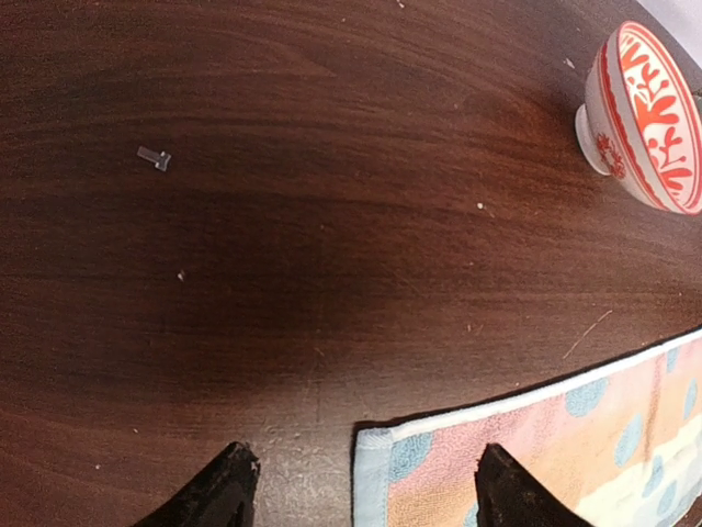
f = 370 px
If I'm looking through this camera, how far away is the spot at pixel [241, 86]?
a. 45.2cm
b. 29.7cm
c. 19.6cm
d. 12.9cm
d
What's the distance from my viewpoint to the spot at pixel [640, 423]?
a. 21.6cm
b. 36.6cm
a
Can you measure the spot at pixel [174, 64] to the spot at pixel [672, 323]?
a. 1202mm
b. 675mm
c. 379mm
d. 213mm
c
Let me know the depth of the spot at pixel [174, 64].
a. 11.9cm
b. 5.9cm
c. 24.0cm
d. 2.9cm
a
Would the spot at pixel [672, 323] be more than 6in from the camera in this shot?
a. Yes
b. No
a
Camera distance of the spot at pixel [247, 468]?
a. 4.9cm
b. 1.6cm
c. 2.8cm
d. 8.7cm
d
